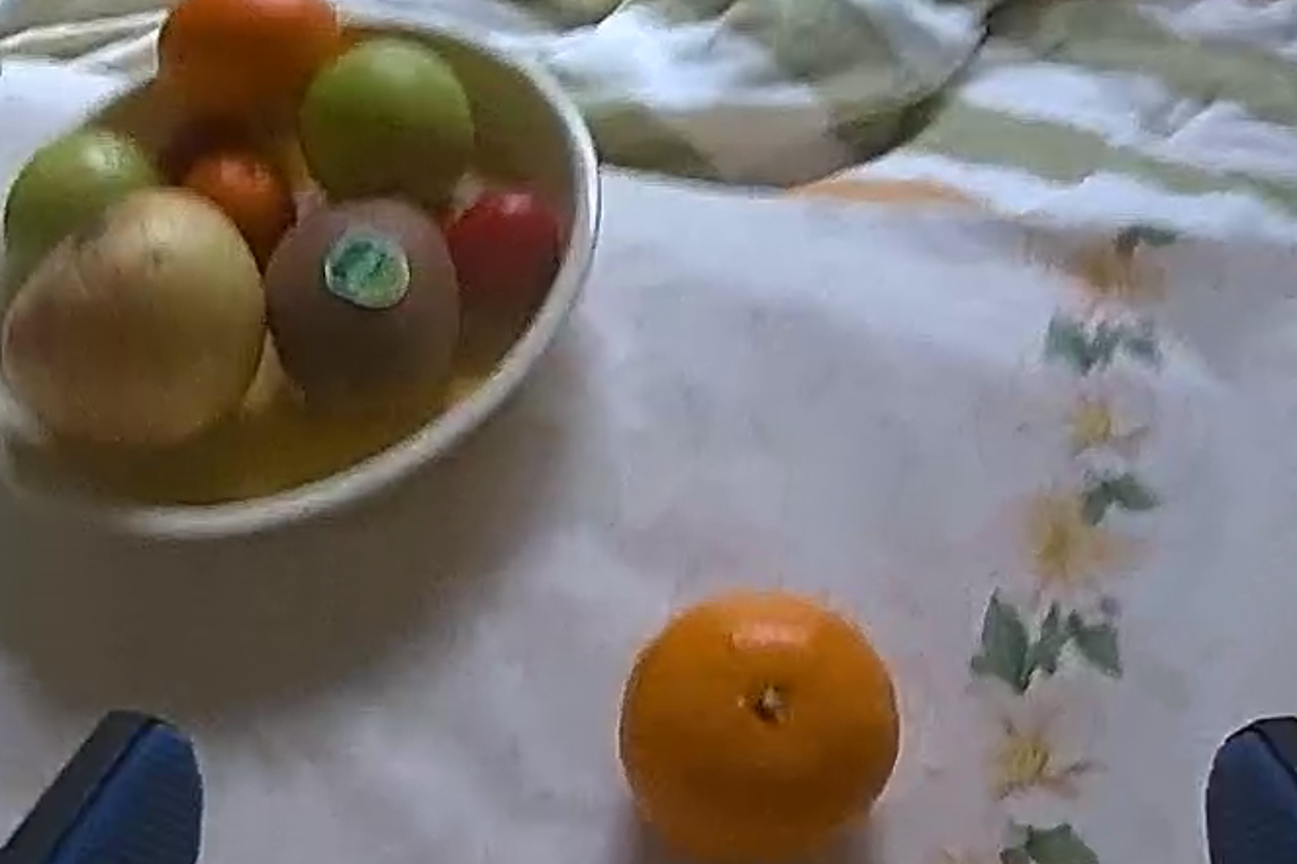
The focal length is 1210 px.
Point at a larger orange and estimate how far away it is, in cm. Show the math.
Location: (759, 727)
Endpoints: (618, 730), (900, 730)
Apparent size = 900 - 618 = 282 px
Physical size ≈ 5.7 cm
Distance = focal length · physical size / apparent size = 1210 · 5.7 / 282 = 24.5 cm
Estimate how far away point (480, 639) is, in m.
0.287
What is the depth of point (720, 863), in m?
0.253
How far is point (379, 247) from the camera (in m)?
0.301
